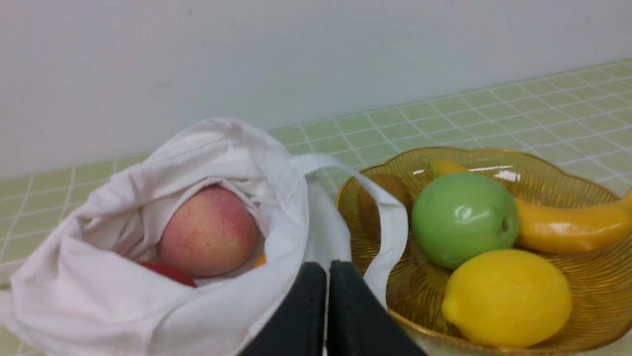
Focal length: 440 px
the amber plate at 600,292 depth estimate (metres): 0.337
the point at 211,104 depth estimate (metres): 0.567
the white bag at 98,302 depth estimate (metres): 0.232
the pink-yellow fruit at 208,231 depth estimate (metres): 0.341
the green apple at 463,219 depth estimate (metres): 0.328
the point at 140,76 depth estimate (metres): 0.523
